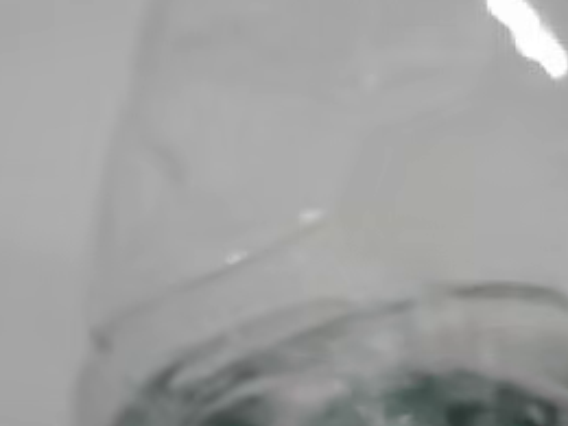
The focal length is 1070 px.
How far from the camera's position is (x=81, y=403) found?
278 mm

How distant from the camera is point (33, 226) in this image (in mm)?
363

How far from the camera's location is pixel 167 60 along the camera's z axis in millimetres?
445

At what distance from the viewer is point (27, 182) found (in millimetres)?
390

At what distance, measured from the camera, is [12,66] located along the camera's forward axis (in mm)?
486

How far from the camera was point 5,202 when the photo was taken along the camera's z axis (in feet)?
1.248

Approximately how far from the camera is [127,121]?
41.2cm

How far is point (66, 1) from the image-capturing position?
1.820 ft

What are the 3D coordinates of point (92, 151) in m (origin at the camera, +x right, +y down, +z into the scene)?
(-0.069, -0.022, 0.403)
